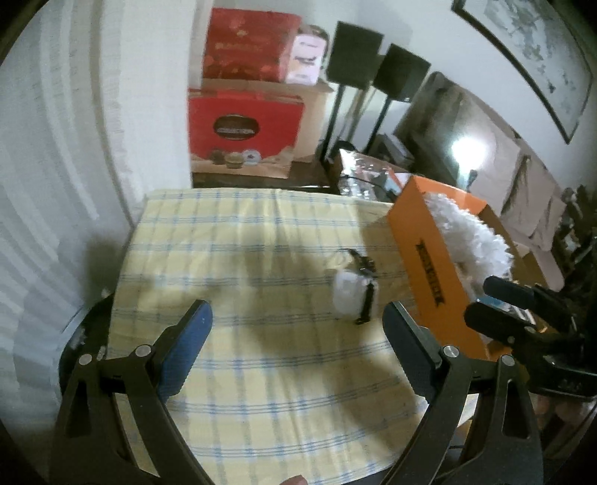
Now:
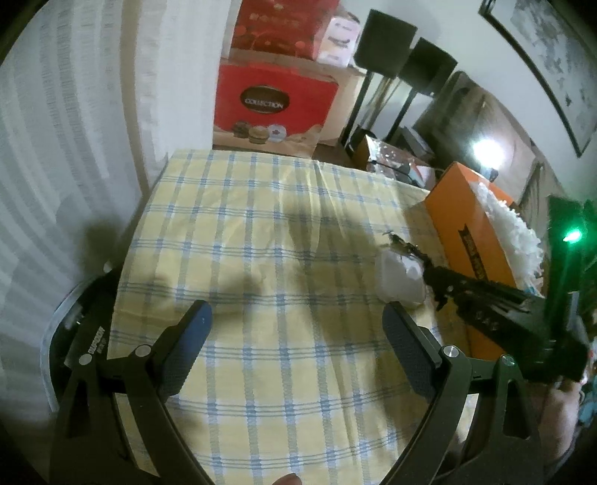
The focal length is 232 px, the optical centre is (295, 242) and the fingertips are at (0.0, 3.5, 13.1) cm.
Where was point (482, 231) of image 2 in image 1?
[435, 245]
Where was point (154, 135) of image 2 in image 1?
[132, 182]
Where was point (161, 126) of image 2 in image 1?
[137, 170]
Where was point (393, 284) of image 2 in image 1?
[346, 302]
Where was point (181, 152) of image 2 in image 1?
[156, 193]
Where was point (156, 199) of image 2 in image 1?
[137, 238]
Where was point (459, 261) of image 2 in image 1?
[416, 275]
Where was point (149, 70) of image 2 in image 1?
[118, 128]
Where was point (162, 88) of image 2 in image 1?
[133, 140]
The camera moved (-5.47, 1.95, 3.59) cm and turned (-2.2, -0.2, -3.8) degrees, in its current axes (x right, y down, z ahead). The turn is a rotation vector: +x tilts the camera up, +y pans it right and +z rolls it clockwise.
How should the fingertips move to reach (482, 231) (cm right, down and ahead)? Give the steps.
In image 1: (435, 245)
Lens distortion: too large to triangulate
Depth ≈ 21.8 cm
Right of the camera ≈ 23.0 cm
Down from the camera ≈ -1.4 cm
From the fingertips = (right, down, depth) - fingertips = (23.0, -1.4, 21.8) - (0.0, 3.5, 13.1) = (23.0, -4.9, 8.7) cm
Between the fingers? no
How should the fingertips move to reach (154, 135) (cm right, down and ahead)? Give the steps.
In image 1: (132, 182)
Lens distortion: too large to triangulate
Depth ≈ 22.6 cm
Right of the camera ≈ -17.5 cm
Down from the camera ≈ -13.2 cm
From the fingertips = (right, down, depth) - fingertips = (-17.5, -13.2, 22.6) - (0.0, 3.5, 13.1) = (-17.5, -16.7, 9.5) cm
Between the fingers? no
